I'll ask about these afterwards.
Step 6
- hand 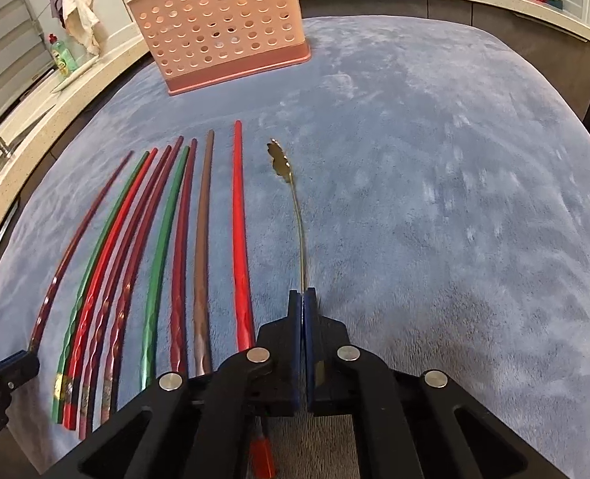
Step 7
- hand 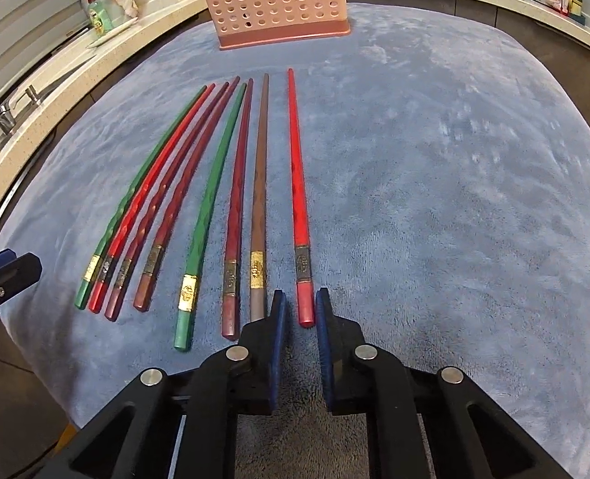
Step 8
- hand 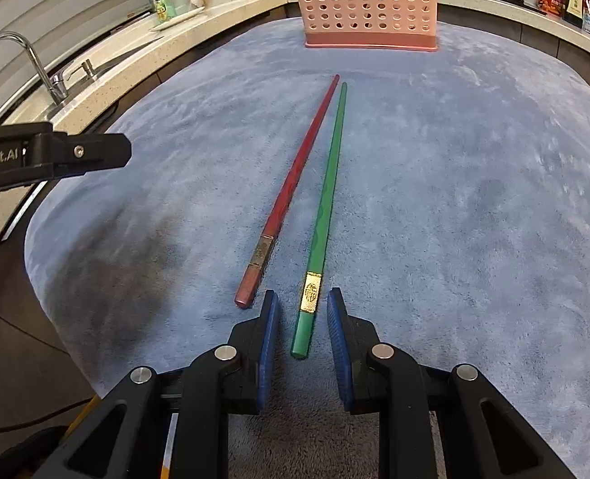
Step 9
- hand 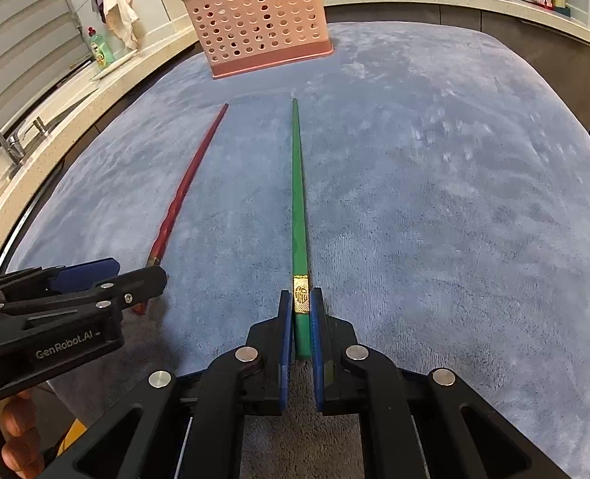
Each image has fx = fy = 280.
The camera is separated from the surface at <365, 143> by 19.5 centimetres.
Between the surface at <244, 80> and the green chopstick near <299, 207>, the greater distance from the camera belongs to the surface at <244, 80>.
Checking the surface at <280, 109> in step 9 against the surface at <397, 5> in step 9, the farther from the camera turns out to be the surface at <397, 5> in step 9.
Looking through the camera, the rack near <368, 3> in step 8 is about 24.4 centimetres away.
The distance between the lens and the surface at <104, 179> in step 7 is 20.9 centimetres.
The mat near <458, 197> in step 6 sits 13.9 centimetres from the camera.
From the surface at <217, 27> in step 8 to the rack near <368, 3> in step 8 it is 38.0 centimetres.
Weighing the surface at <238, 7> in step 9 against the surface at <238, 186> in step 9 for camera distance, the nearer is the surface at <238, 186> in step 9.
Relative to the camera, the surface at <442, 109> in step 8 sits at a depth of 19.5 centimetres.
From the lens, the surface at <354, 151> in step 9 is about 19.3 centimetres away.
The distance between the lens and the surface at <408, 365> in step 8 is 7.0 centimetres.
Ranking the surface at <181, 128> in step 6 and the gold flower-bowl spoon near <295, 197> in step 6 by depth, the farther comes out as the surface at <181, 128> in step 6.
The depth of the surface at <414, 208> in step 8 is 14.7 centimetres.
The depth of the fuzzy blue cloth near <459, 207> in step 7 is 14.0 centimetres.
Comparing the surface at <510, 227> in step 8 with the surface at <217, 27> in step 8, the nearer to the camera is the surface at <510, 227> in step 8.
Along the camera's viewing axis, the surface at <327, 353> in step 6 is 8.4 centimetres out.
